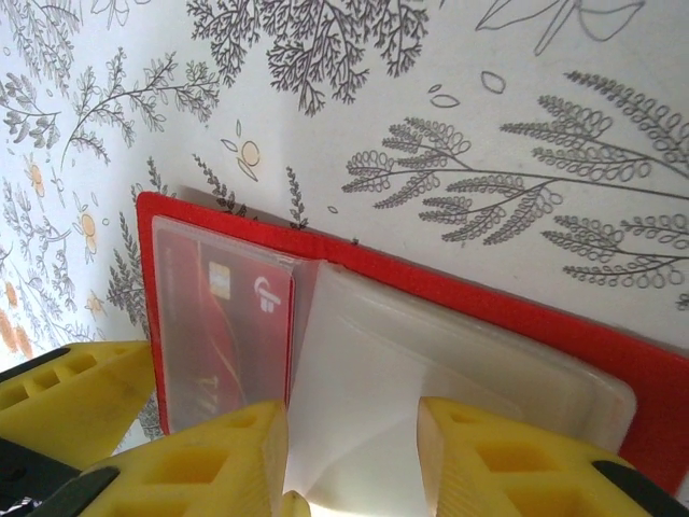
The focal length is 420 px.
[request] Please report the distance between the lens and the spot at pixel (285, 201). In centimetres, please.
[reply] about 12.1 cm
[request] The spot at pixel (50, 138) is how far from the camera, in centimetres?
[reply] about 20.6 cm
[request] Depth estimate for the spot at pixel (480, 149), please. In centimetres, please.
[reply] about 8.5 cm
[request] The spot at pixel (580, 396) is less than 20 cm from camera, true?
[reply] yes
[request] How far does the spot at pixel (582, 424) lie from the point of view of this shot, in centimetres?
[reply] about 8.0 cm
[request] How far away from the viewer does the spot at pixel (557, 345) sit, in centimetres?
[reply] about 8.4 cm
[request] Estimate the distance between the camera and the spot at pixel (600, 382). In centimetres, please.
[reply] about 7.7 cm
